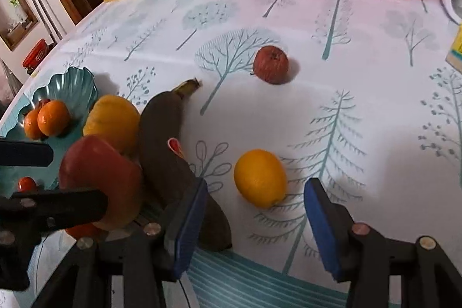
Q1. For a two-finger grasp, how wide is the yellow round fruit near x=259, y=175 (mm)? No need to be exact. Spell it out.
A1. thirty-one millimetres

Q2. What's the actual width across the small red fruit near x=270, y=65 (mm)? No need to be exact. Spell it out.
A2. twenty-nine millimetres

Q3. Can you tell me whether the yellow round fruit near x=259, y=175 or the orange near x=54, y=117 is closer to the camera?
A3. the yellow round fruit

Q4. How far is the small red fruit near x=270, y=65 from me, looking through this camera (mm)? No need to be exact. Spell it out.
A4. one hundred ninety-one millimetres

